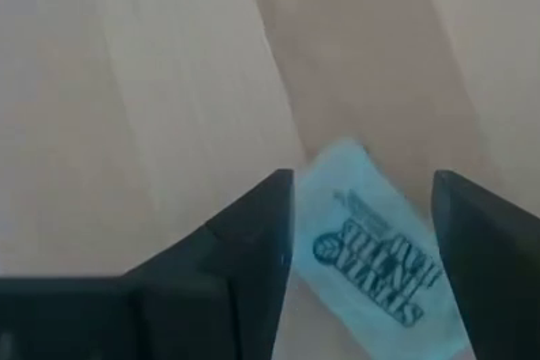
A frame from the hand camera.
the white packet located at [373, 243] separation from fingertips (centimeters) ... 1.5
